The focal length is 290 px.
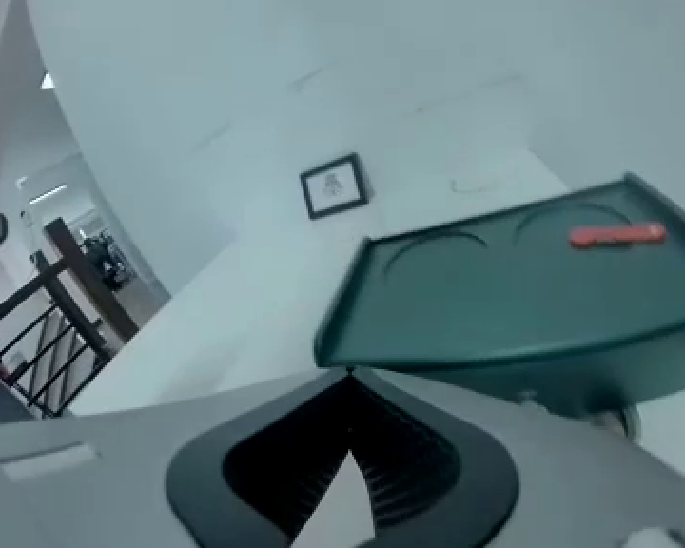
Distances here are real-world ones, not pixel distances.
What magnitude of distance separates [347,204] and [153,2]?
73.0 cm

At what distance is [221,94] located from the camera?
57.6cm

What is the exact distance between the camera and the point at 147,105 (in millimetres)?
651

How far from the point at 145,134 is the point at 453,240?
0.934 m

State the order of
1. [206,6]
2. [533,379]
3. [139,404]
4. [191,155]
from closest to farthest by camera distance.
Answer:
[533,379] → [139,404] → [206,6] → [191,155]

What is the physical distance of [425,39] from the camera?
1.305ft

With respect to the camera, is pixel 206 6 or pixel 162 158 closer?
pixel 206 6

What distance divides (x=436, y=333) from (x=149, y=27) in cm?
92.9

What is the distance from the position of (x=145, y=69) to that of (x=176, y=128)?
0.638 ft

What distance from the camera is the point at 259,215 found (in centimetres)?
75.8

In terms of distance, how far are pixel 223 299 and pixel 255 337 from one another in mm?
180

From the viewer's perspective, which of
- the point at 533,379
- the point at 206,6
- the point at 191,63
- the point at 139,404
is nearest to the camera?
the point at 533,379

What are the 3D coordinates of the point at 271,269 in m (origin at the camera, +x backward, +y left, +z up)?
(-0.542, 0.136, 0.008)

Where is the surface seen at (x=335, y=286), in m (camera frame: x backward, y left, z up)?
(-0.397, 0.009, -0.017)

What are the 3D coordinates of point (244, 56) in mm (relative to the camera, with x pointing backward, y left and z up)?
(-506, 223, 469)

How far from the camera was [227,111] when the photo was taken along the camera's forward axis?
60.0cm

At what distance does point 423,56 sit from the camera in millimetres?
418

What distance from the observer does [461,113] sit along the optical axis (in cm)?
46.0

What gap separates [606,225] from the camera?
14.9cm

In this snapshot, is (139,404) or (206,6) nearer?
(139,404)

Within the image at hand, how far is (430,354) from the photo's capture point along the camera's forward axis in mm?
149

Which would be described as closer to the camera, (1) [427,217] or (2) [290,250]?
(1) [427,217]

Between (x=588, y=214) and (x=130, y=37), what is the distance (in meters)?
1.041
